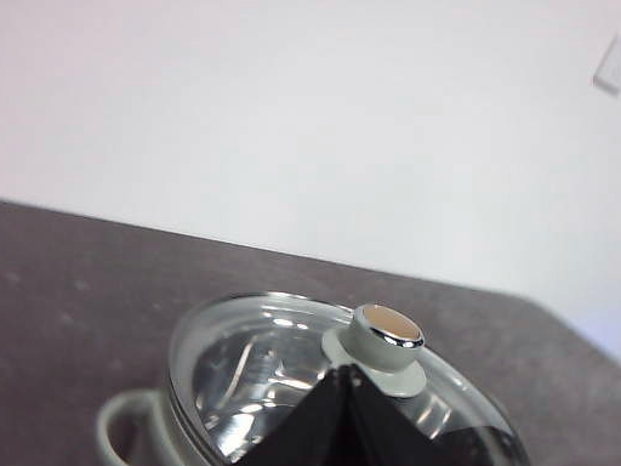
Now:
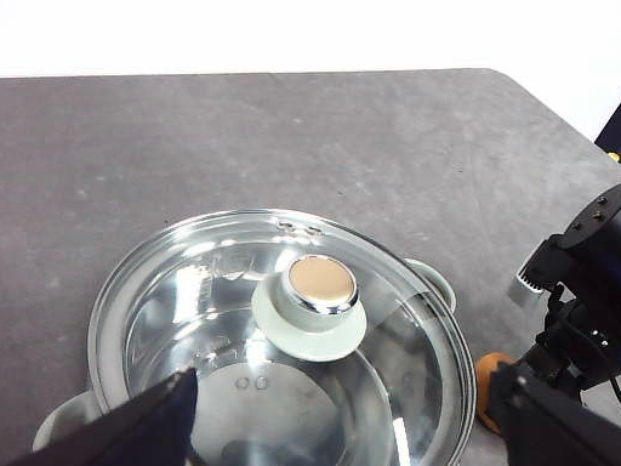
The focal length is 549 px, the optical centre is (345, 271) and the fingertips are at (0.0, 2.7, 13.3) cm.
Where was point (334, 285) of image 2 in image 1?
[400, 328]
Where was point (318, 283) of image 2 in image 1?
[385, 322]
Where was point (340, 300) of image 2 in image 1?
[405, 338]
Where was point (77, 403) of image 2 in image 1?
[143, 403]
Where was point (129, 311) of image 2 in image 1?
[203, 346]
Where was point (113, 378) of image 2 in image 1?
[184, 384]
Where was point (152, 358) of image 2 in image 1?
[213, 418]
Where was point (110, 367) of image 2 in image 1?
[184, 377]
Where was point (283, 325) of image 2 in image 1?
[348, 359]
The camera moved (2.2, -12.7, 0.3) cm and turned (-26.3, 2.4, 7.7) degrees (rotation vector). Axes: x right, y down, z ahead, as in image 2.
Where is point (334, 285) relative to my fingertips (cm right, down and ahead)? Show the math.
In image 1: (400, 328)
Lens distortion: small
With the camera's turn undone = (400, 328) rotated by (26.3, -2.4, -7.7) degrees = (369, 61)
Disparity in y = 61 − 285 = -224 px
Pixels from centre = 61 − 271 = -210 px
Depth = (focal length × move down − pixels from centre × move ahead) / disparity = (549 × (-12.7) − (-210) × 0.3) / (-224) = (-6972.3 − (-63)) / (-224) = -6909.3 / (-224) = 30.8 cm
Right of the camera = (x − centre x) × depth / focal length = (334 − 345) × 30.8 / 549 = -0.6 cm
Down from the camera = (y − centre y) × depth / focal length = (285 − 271) × 30.8 / 549 = 0.8 cm
Offset = (right, down, depth) − fingertips = (-0.6, 0.8, 30.8) − (0.0, 2.7, 13.3) = (-0.6, -1.9, 17.5) cm
Between the fingers? no
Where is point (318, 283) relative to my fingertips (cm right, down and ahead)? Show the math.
In image 1: (385, 322)
Lens distortion: small
With the camera's turn undone = (385, 322) rotated by (26.3, -2.4, -7.7) degrees = (352, 56)
Disparity in y = 56 − 283 = -227 px
Pixels from centre = 56 − 271 = -215 px
Depth = (focal length × move down − pixels from centre × move ahead) / disparity = (549 × (-12.7) − (-215) × 0.3) / (-227) = (-6972.3 − (-64.5)) / (-227) = -6907.8 / (-227) = 30.4 cm
Right of the camera = (x − centre x) × depth / focal length = (318 − 345) × 30.4 / 549 = -1.5 cm
Down from the camera = (y − centre y) × depth / focal length = (283 − 271) × 30.4 / 549 = 0.7 cm
Offset = (right, down, depth) − fingertips = (-1.5, 0.7, 30.4) − (0.0, 2.7, 13.3) = (-1.5, -2.0, 17.1) cm
Between the fingers? no
